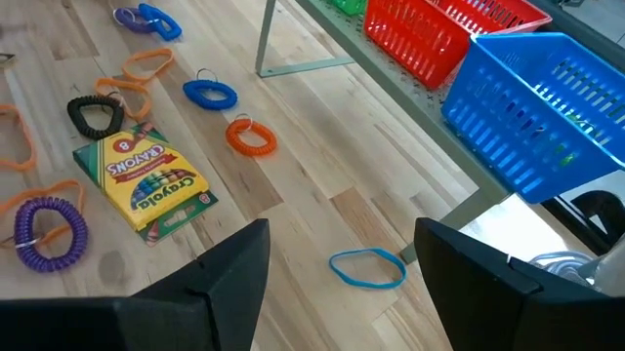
If the image were rotated 180 degrees, which side of the orange coil at [252, 136] would the purple coil at [44, 232] be on, left or right? right
The red basket at [440, 28] would end up on which side, right or left, if the picture were turned through 180°? left
If this shot were printed on clear film and looked at from the back, would the black coil at [93, 115] appear on the right or left of the blue coil at [211, 95]? right
Suppose the image is mirrored so that its left and right trade places. Is the purple coil at [44, 232] then on the left or right side? right
Turned a quarter turn counterclockwise, would the black coil at [93, 115] sit above the blue coil at [211, 95] in the picture? no
